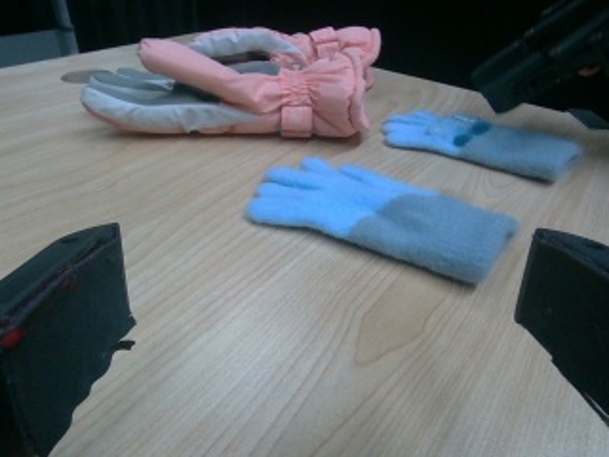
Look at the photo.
Tell me how far it is between the spot at (558, 355) and the spot at (290, 143). (Unit: millimeters) Answer in a sentence.
The Euclidean distance from the spot at (558, 355) to the spot at (290, 143) measures 246 millimeters.

distance from camera to the spot at (558, 355)? (Unit: millimeters) Answer in a sentence.
The spot at (558, 355) lies at roughly 82 millimeters from the camera.

Estimate the depth separation of the spot at (394, 160) relative to the spot at (512, 397). (Unit: millimeters) Answer in a sentence.
The depth offset of the spot at (394, 160) relative to the spot at (512, 397) is 147 millimeters.

Check whether the spot at (402, 433) lies at a greater depth than the spot at (290, 143). Answer yes or no.
No

How far is the spot at (501, 322) from where the picture was taken? (Unit: millimeters) Answer in a sentence.
The camera's distance to the spot at (501, 322) comes out to 176 millimeters.

Could you estimate how far the spot at (571, 147) is from the camera? (Unit: millimeters) Answer in a sentence.
The spot at (571, 147) sits 300 millimeters from the camera.

